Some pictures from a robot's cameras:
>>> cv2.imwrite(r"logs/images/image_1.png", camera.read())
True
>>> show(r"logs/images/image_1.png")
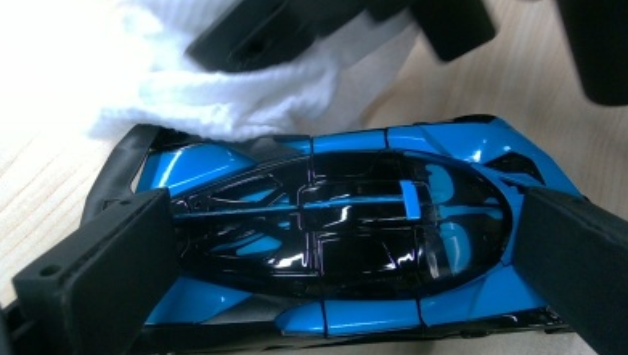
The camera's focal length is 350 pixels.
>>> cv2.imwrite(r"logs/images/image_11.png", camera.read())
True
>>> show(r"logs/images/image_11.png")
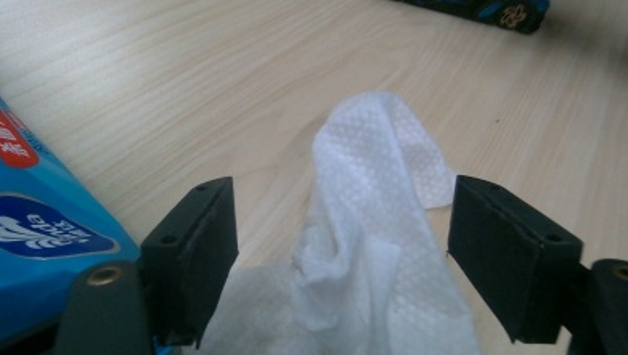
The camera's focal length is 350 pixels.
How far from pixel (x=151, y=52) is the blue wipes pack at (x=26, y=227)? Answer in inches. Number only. 5.4
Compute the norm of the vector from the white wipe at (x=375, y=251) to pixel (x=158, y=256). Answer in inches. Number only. 2.9
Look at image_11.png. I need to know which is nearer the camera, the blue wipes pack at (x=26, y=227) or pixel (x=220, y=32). blue wipes pack at (x=26, y=227)
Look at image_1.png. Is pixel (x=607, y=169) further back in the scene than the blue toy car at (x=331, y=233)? yes
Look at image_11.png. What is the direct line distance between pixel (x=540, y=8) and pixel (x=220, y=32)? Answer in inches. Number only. 9.1
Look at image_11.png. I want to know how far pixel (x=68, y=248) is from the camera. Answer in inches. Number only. 3.8
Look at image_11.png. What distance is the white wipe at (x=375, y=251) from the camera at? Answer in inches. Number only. 4.7
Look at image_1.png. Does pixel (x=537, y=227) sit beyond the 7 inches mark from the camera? no
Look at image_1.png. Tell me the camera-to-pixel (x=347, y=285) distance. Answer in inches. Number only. 3.4
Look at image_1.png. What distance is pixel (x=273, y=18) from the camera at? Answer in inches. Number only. 3.7
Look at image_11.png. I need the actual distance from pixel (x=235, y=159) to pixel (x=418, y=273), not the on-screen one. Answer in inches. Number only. 3.8
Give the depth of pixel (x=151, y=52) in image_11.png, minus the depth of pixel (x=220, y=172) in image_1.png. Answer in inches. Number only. 4.0
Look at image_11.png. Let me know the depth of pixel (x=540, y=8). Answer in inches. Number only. 10.1
